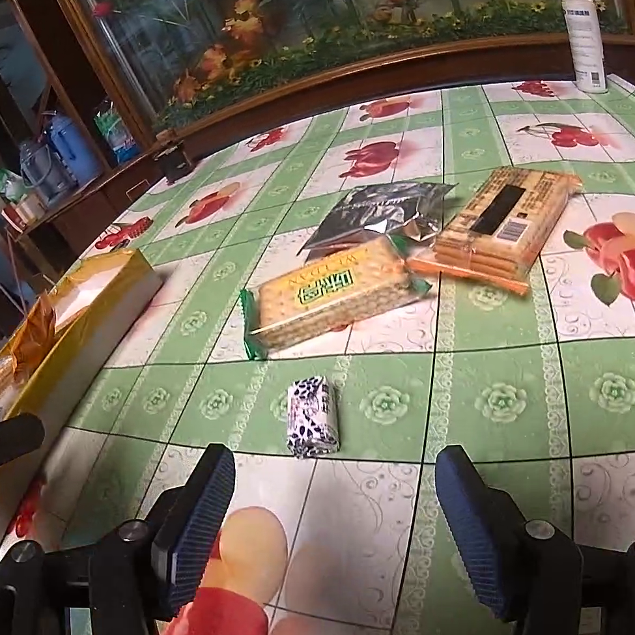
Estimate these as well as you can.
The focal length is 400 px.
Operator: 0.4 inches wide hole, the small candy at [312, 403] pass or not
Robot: No.
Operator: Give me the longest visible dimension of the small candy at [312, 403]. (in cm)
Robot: 3.5 centimeters.
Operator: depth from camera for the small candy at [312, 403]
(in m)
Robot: 0.176 meters.
